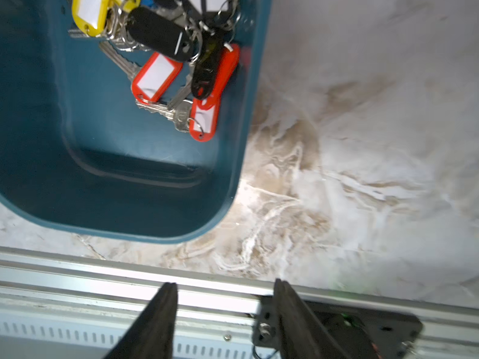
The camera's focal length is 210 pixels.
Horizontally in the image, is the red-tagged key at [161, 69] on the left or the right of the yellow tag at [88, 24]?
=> right
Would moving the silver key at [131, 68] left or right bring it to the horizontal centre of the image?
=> right
